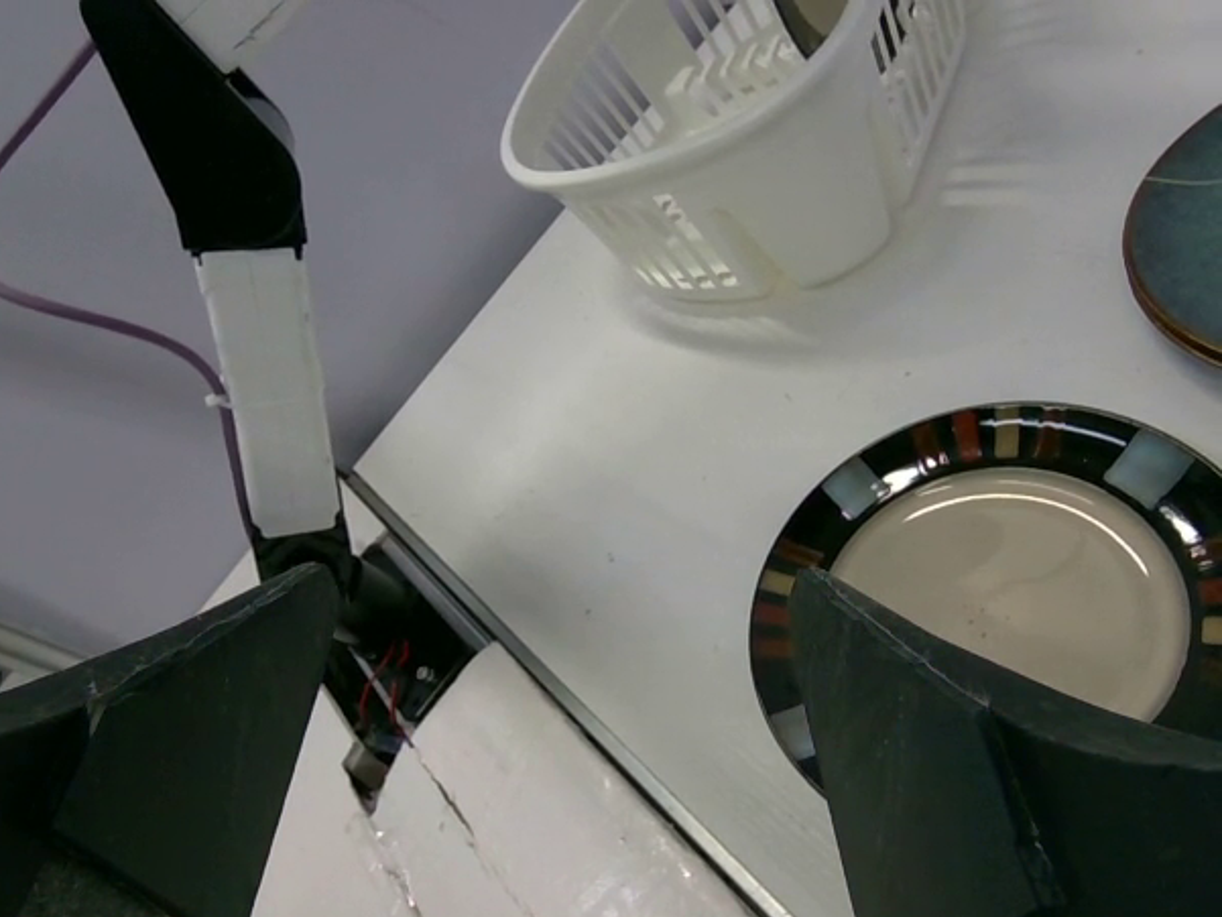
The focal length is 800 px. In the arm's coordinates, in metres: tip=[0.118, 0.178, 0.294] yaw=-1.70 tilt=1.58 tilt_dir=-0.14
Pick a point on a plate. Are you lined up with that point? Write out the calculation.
Plate: at (1048, 537)
Where the gripper would land if lowered straight down: (981, 893)
Error right in the image ≈ 0.076 m
Error up in the image ≈ 0.139 m
Image right, in the arm's axes = (cos(yaw), sin(yaw)) = (cos(-1.70), sin(-1.70)) = (-0.129, -0.992)
Image up, in the arm's axes = (-sin(yaw), cos(yaw)) = (0.992, -0.129)
Move = error right × image right + error up × image up = 0.076 × (-0.129, -0.992) + 0.139 × (0.992, -0.129) = (0.128, -0.093) m
Target = tip + move = (0.118, 0.178) + (0.128, -0.093) = (0.246, 0.085) m
Distance to move = √(0.128² + (-0.093)²) = 0.158 m
Lined up (within 0.02 m)? 0.158 ≥ 0.02, so no
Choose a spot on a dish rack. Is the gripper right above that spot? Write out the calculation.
Dish rack: at (737, 163)
Where the gripper would land if lowered straight down: (981, 893)
Error right in the image ≈ 0.013 m, ignoring height (the point only appears left of the landing spot because of the viewpoint)
Error up in the image ≈ 0.354 m
Image right, in the arm's axes = (cos(yaw), sin(yaw)) = (cos(-1.70), sin(-1.70)) = (-0.129, -0.992)
Image up, in the arm's axes = (-sin(yaw), cos(yaw)) = (0.992, -0.129)
Move = error right × image right + error up × image up = 0.013 × (-0.129, -0.992) + 0.354 × (0.992, -0.129) = (0.349, -0.059) m
Target = tip + move = (0.118, 0.178) + (0.349, -0.059) = (0.467, 0.119) m
Distance to move = √(0.349² + (-0.059)²) = 0.354 m
Lined up (within 0.02 m)? 0.354 ≥ 0.02, so no
